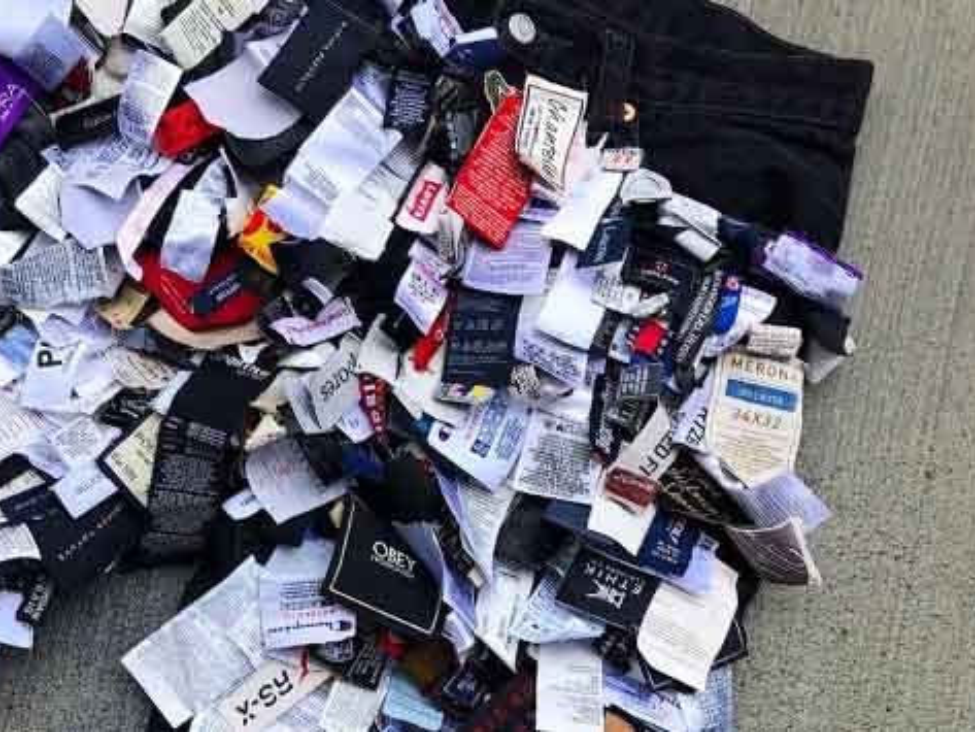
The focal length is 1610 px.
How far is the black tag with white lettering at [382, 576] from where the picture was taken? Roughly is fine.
approx. 30 inches
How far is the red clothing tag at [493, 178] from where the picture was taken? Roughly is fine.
approx. 30 inches
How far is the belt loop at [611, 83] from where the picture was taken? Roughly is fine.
approx. 30 inches
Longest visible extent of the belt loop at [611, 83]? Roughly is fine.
approx. 2 inches
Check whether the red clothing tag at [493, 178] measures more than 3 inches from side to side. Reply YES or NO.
NO
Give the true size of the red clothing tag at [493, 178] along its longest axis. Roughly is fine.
approx. 3 inches
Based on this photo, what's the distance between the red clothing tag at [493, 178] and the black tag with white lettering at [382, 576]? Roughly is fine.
approx. 8 inches
